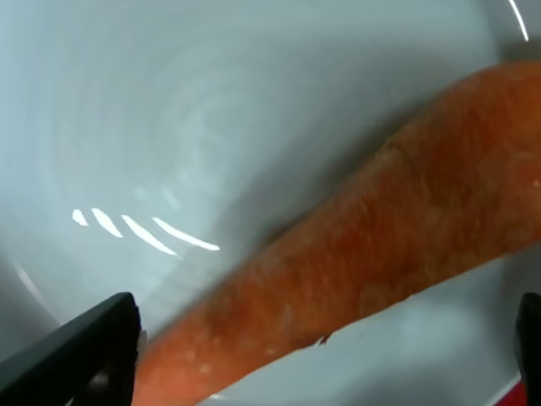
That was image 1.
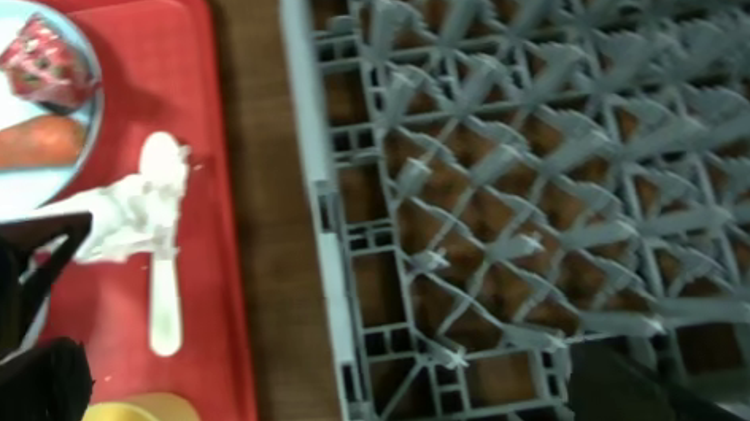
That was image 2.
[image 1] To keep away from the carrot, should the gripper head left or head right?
left
